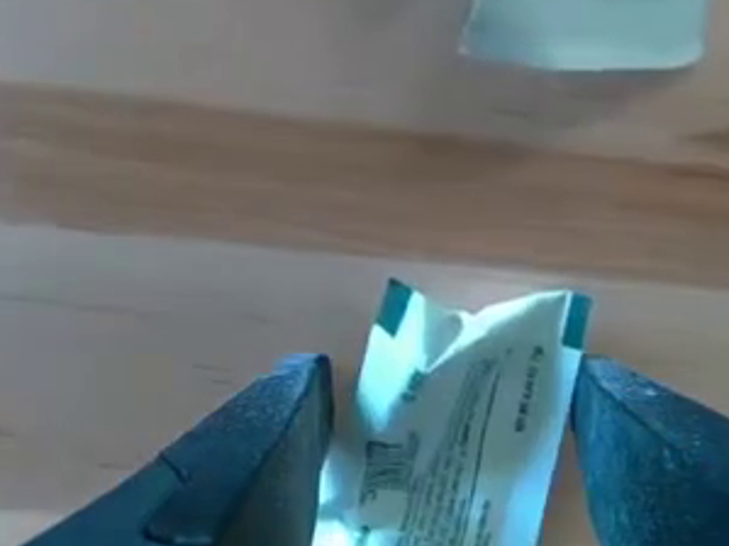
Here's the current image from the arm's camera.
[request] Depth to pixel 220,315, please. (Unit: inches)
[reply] 4.2 inches.
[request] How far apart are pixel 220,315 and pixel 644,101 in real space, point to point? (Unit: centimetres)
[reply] 6.1 centimetres.
